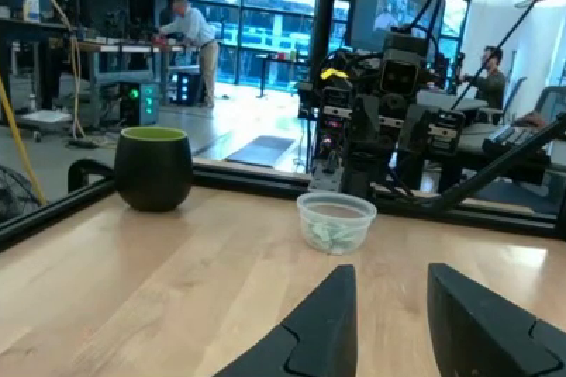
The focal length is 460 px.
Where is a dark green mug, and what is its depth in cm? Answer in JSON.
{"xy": [152, 163], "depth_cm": 59.1}
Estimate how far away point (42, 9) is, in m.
3.77
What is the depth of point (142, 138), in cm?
63.1
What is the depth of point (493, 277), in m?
0.58
